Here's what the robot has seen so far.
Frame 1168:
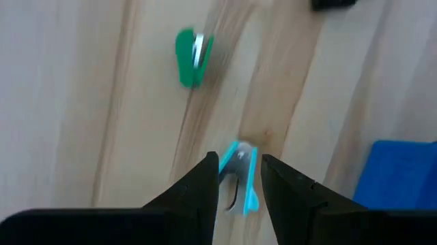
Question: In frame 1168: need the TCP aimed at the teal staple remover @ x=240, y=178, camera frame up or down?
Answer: down

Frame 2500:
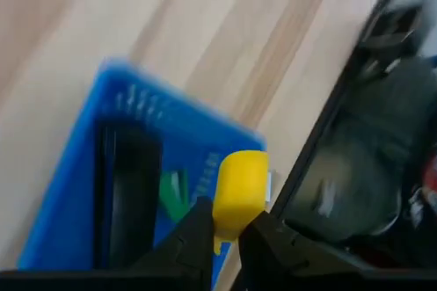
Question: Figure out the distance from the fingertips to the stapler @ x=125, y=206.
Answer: about 0.079 meters

